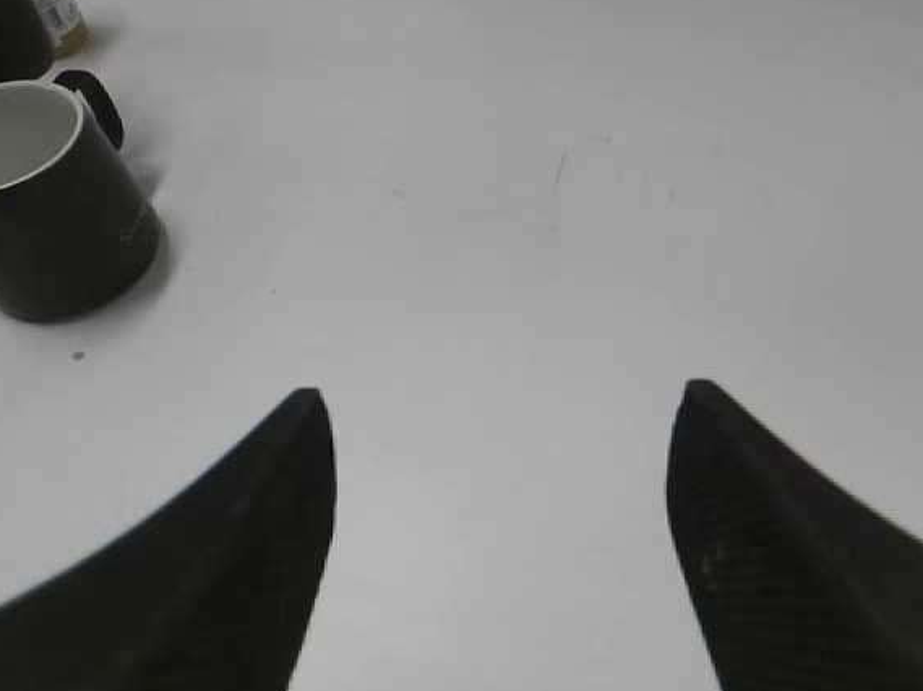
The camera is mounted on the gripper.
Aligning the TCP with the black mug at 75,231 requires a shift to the left.
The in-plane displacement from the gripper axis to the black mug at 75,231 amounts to 197 millimetres left and 60 millimetres down.
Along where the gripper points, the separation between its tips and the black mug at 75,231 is 259 millimetres.
